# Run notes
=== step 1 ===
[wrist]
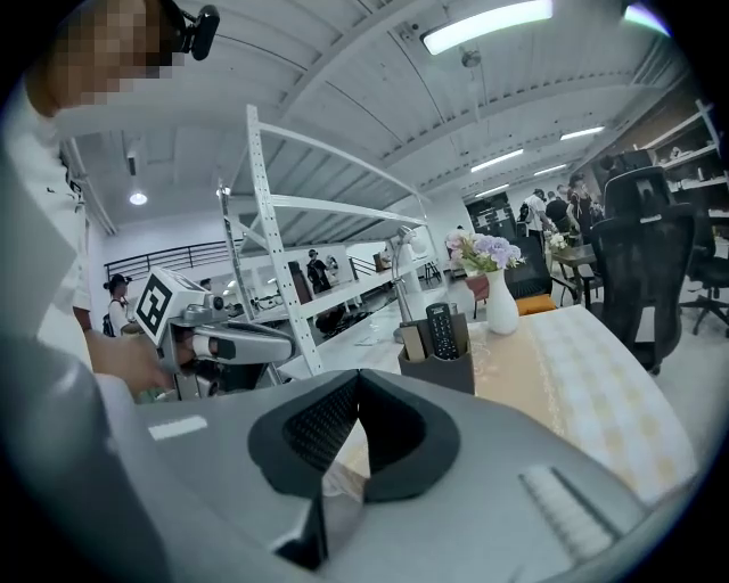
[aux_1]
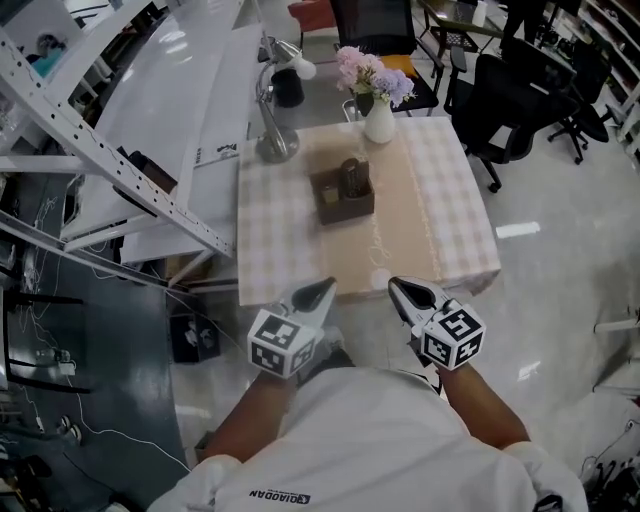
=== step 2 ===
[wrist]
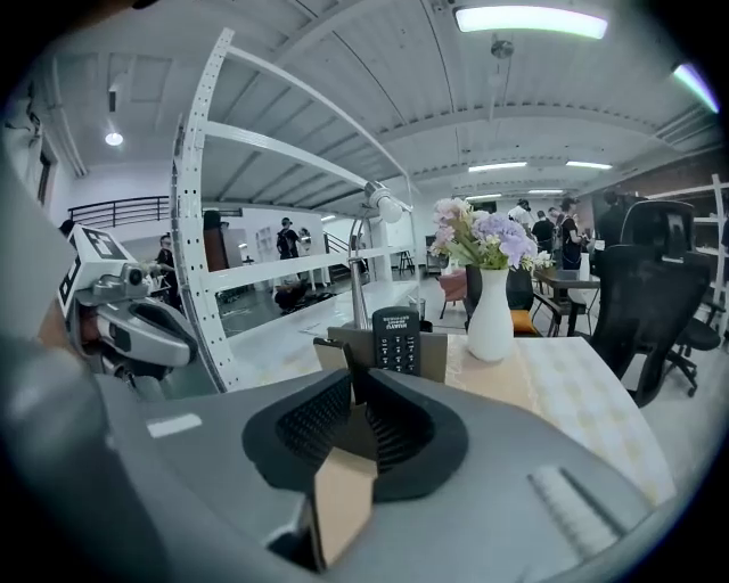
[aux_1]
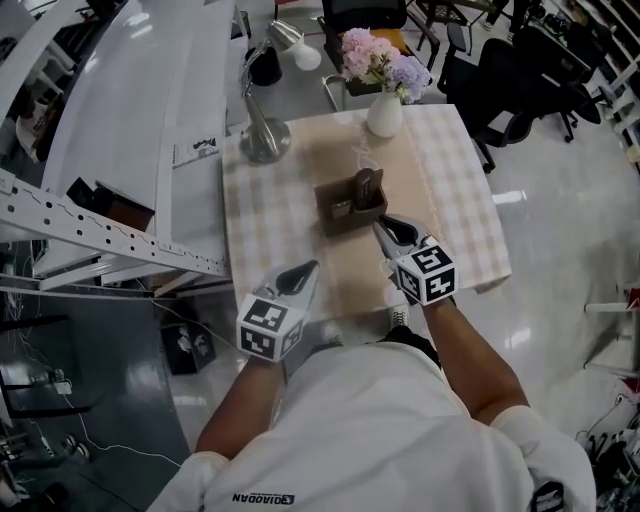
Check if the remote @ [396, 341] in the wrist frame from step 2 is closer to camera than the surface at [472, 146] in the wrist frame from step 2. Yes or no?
Yes

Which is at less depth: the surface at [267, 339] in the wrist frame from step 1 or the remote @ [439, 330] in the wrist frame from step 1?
The surface at [267, 339] in the wrist frame from step 1

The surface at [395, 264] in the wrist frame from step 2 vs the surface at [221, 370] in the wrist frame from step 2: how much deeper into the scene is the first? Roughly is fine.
About 464 cm

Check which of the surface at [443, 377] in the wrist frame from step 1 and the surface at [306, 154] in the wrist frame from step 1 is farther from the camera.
The surface at [306, 154] in the wrist frame from step 1

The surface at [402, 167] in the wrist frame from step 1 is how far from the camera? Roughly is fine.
About 302 cm

